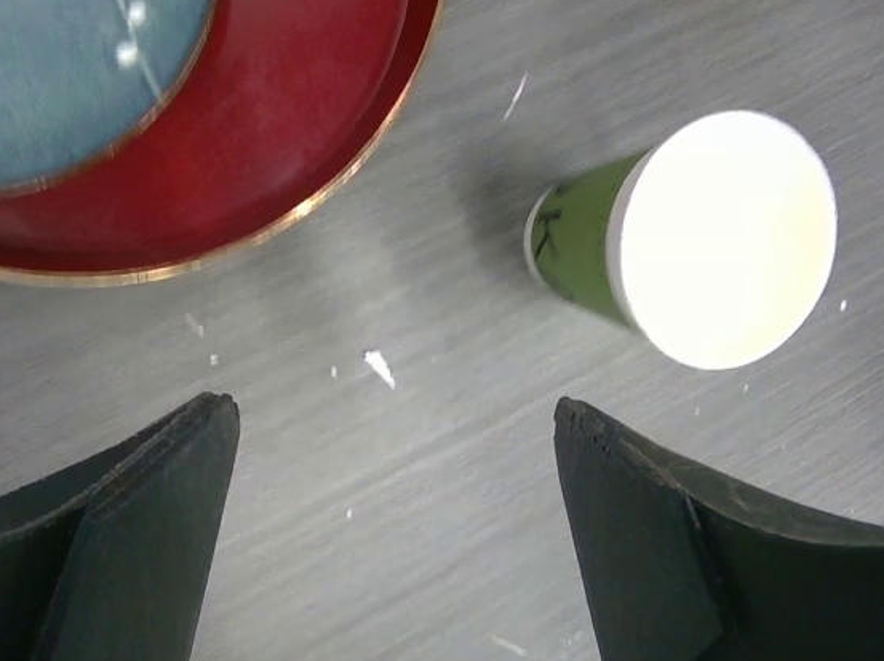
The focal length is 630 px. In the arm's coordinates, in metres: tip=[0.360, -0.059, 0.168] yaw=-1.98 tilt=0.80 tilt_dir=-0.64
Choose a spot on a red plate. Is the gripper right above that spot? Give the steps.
Red plate: pixel (301, 79)
Going straight down, the gripper lands at: (322, 334)
Offset right in the picture ~ -0.009 m
Offset up in the picture ~ 0.114 m
Picture right, in the arm's axes = (cos(yaw), sin(yaw)) = (cos(-1.98), sin(-1.98)) = (-0.398, -0.917)
Picture up, in the arm's axes = (-sin(yaw), cos(yaw)) = (0.917, -0.398)
Move = offset right * picture right + offset up * picture up = -0.009 * (-0.398, -0.917) + 0.114 * (0.917, -0.398) = (0.108, -0.037) m
Target = tip + move = (0.360, -0.059) + (0.108, -0.037) = (0.468, -0.096) m
Distance to move = sqrt(0.108**2 + (-0.037)**2) = 0.114 m
Lined up (within 0.02 m)? 0.114 >= 0.02, so no
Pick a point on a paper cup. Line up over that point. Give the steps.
Paper cup: pixel (696, 241)
Going straight down, the gripper lands at: (322, 334)
Offset right in the picture ~ 0.116 m
Offset up in the picture ~ 0.041 m
Picture right, in the arm's axes = (cos(yaw), sin(yaw)) = (cos(-1.98), sin(-1.98)) = (-0.398, -0.917)
Picture up, in the arm's axes = (-sin(yaw), cos(yaw)) = (0.917, -0.398)
Move = offset right * picture right + offset up * picture up = 0.116 * (-0.398, -0.917) + 0.041 * (0.917, -0.398) = (-0.009, -0.123) m
Target = tip + move = (0.360, -0.059) + (-0.009, -0.123) = (0.351, -0.182) m
Distance to move = sqrt((-0.009)**2 + (-0.123)**2) = 0.123 m
Lined up before the move (within 0.02 m)? 0.123 >= 0.02, so no
